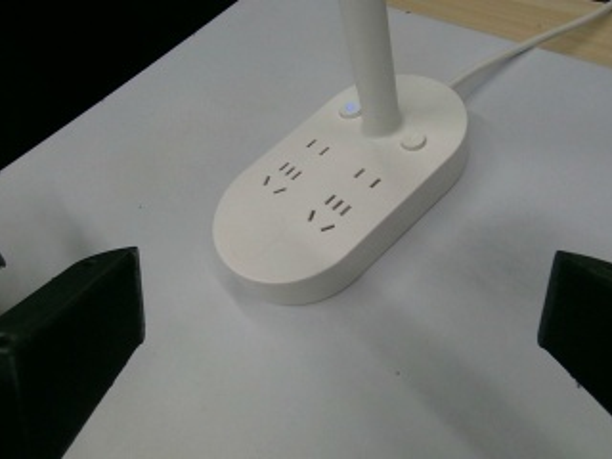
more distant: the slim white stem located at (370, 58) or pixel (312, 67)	pixel (312, 67)
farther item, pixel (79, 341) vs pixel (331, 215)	pixel (331, 215)
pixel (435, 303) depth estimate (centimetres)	22
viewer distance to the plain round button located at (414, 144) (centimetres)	24
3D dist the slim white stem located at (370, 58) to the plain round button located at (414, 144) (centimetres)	6
